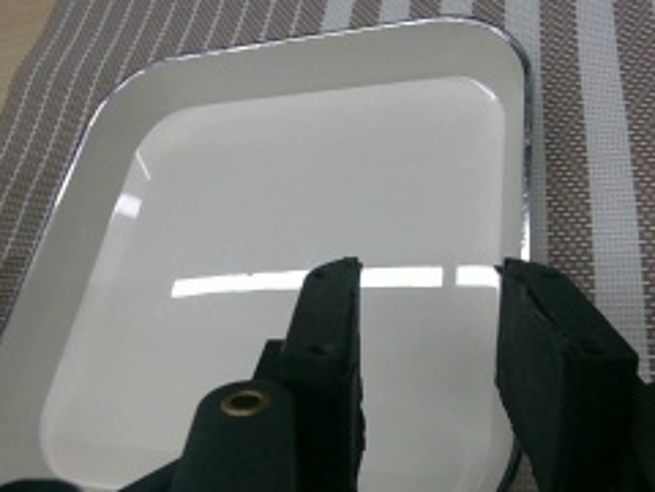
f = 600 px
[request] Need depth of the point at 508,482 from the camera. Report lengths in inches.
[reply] 4.9
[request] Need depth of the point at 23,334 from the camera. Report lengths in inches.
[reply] 7.5
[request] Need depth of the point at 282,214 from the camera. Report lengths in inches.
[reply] 7.5
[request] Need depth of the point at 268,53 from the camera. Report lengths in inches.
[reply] 8.3
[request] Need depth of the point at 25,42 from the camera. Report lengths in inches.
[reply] 11.8
